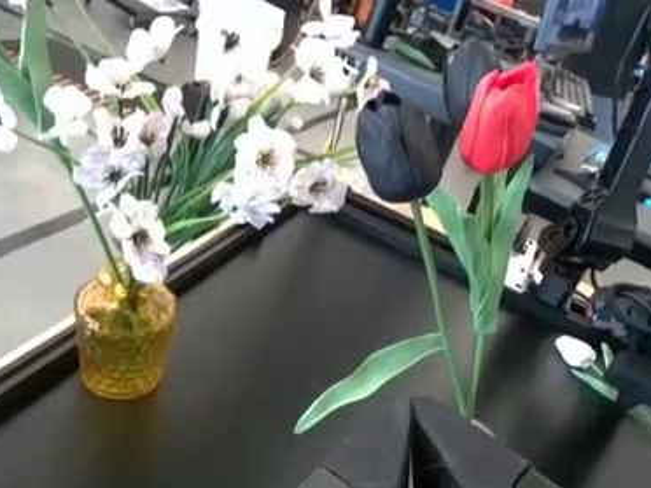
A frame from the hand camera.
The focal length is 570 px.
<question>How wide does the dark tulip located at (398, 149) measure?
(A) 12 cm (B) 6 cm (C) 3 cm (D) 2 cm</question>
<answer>C</answer>
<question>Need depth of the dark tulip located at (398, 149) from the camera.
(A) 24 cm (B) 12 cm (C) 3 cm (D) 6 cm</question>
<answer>A</answer>
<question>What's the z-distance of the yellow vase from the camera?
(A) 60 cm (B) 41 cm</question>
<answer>B</answer>
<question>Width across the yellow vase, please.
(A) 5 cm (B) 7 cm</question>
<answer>B</answer>
